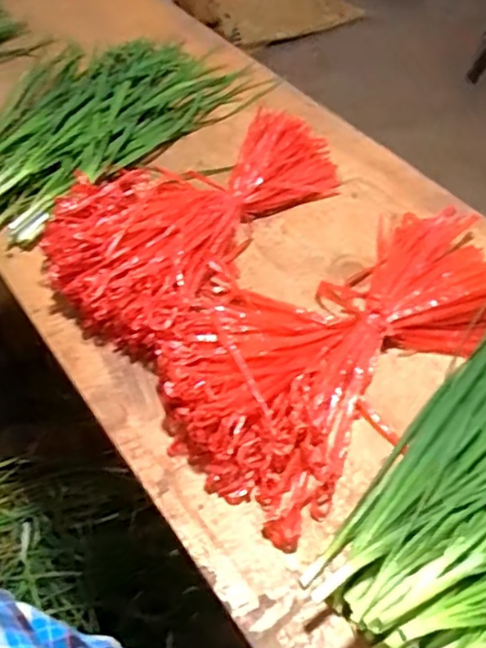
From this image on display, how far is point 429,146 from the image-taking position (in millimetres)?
1643

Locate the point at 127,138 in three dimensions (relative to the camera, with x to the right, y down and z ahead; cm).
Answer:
(-13.6, -21.7, 69.7)

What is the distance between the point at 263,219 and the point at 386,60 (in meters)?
1.48

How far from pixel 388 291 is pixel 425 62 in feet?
5.19

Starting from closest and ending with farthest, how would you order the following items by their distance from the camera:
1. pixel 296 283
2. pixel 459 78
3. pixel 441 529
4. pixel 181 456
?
pixel 441 529
pixel 181 456
pixel 296 283
pixel 459 78

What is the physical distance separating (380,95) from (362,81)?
75mm

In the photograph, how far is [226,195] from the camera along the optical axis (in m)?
0.60

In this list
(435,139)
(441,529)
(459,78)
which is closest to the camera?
(441,529)

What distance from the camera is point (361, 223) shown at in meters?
0.65

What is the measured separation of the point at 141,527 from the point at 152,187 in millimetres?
620

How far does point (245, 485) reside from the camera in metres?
0.47

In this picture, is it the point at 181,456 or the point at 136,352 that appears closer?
the point at 181,456

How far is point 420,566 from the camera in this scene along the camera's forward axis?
39.3 cm

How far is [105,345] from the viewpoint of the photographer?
542mm

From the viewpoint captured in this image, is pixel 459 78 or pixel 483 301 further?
pixel 459 78

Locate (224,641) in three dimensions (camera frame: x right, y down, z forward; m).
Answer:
(-0.028, 0.466, 0.927)

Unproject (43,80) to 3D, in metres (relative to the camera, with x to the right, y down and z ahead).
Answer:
(-0.267, -0.326, 0.790)

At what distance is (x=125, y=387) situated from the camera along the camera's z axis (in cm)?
52.3

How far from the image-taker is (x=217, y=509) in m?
0.46

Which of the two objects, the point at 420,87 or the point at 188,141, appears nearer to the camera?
the point at 188,141

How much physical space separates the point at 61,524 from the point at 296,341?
1.941 feet

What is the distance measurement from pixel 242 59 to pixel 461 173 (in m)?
0.96

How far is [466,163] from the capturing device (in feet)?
5.30
